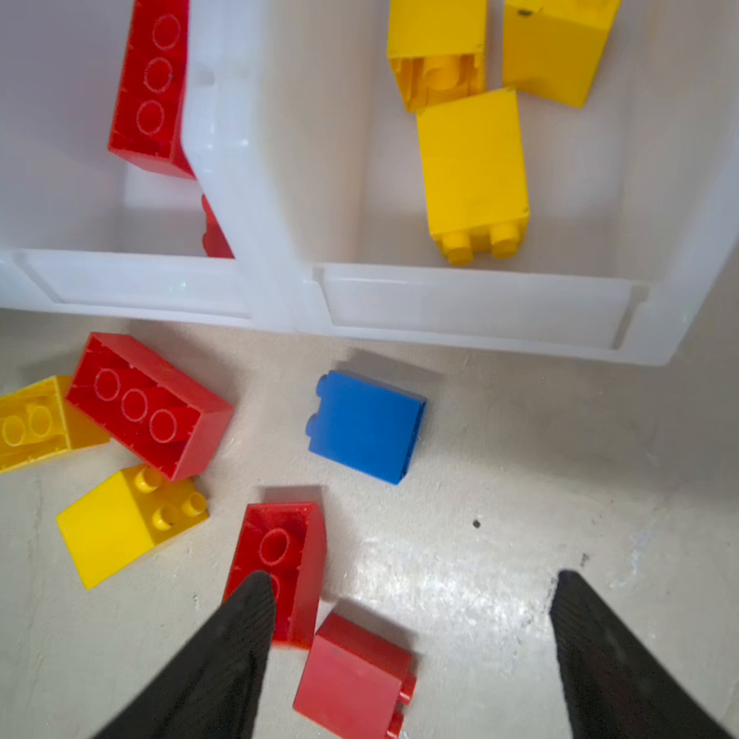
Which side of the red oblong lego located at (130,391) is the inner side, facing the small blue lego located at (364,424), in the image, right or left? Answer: right
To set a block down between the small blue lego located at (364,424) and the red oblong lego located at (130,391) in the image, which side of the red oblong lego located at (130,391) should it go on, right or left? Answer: right
